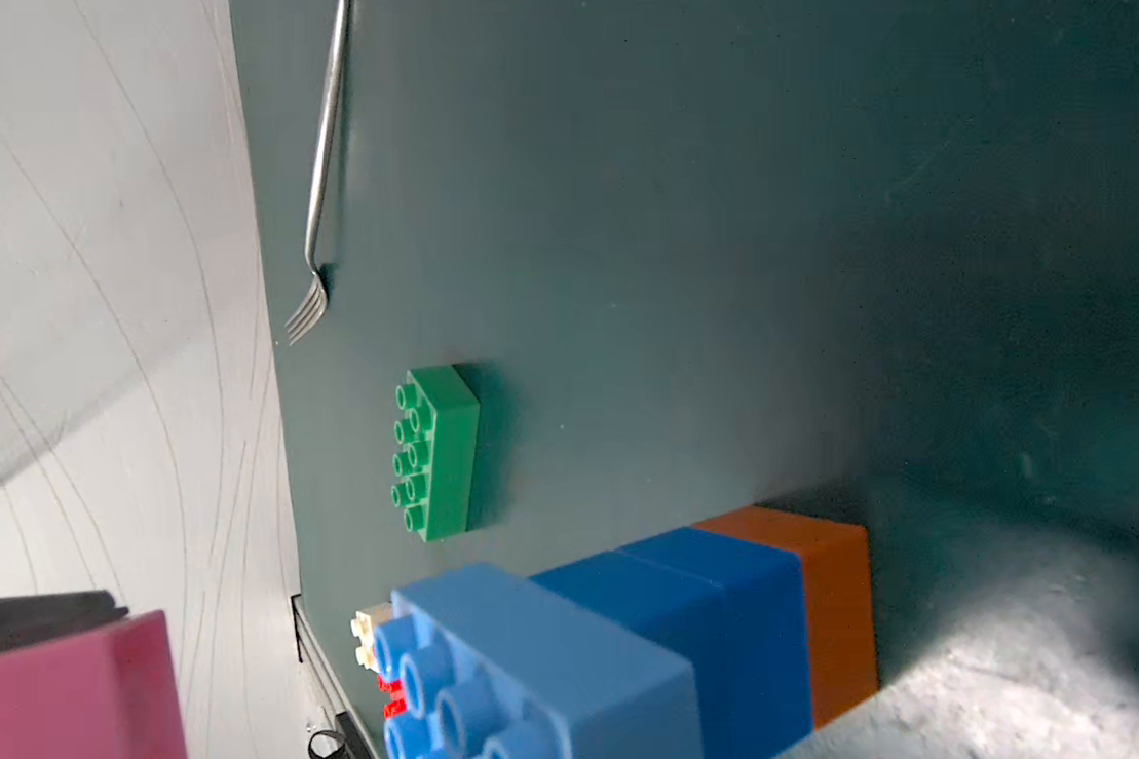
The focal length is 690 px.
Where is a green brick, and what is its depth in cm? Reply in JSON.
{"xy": [438, 400], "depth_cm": 27.6}
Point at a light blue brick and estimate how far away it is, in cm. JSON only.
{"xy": [546, 733], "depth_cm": 8.3}
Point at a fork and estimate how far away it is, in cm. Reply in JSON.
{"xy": [300, 327], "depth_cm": 54.5}
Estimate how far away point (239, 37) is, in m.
0.605
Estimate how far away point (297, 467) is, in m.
0.650
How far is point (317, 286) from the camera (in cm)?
47.2
